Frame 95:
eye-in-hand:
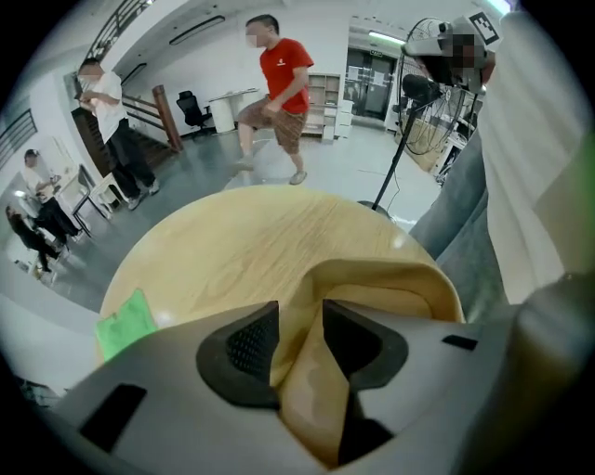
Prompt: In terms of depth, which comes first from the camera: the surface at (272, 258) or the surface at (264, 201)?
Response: The surface at (272, 258)

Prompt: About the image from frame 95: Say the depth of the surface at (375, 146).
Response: 249 cm

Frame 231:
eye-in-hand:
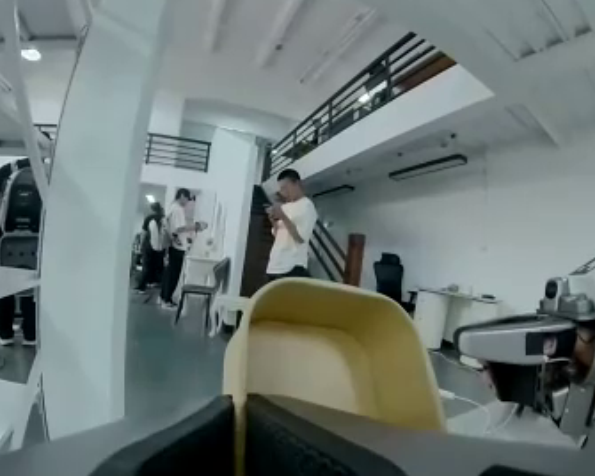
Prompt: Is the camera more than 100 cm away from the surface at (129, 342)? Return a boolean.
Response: True

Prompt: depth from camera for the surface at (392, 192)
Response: 473 cm

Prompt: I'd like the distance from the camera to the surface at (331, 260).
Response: 398 cm

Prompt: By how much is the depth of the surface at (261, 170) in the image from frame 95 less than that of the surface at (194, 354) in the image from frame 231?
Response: 34 cm

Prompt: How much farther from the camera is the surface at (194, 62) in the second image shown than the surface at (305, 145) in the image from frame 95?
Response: 372 cm

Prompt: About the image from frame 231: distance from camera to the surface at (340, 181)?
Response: 560 cm

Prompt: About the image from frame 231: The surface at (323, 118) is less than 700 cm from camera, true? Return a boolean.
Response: True

